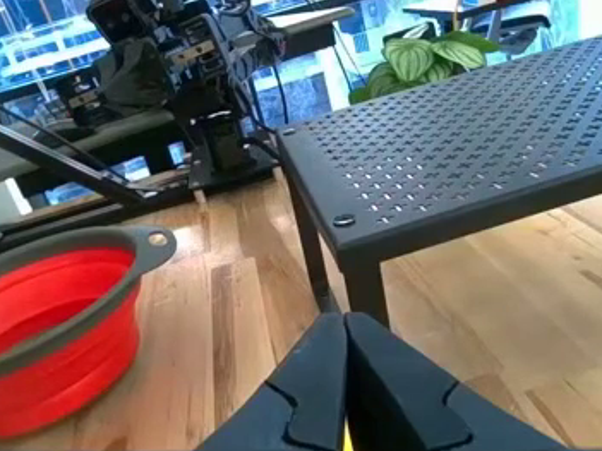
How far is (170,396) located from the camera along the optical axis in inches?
14.76

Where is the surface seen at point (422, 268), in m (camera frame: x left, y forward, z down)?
(-0.098, 0.448, 0.035)

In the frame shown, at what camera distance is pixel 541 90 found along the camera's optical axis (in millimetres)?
332

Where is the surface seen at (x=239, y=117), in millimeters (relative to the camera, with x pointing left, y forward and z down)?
(81, 732, -141)

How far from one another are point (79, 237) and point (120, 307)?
0.459 ft

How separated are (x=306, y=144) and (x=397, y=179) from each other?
0.101 meters

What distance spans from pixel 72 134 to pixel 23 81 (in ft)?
10.284

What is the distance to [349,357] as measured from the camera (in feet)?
0.280

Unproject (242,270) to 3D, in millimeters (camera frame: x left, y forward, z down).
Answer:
(55, 522, 42)

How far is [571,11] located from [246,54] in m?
3.488

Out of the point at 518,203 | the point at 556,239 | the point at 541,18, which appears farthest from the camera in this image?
the point at 541,18

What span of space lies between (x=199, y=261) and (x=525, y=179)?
392mm

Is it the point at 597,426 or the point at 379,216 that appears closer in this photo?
the point at 379,216

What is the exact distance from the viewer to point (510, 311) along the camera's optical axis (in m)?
0.371

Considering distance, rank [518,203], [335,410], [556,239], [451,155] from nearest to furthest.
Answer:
[335,410] < [518,203] < [451,155] < [556,239]

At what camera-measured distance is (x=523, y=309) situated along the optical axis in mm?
370

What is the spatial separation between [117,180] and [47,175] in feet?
1.067

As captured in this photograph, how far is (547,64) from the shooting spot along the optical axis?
1.263 ft

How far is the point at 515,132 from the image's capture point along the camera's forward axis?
0.278 metres

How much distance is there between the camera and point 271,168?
74.0cm

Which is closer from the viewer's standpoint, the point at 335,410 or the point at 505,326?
the point at 335,410

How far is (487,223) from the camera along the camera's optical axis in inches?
8.62
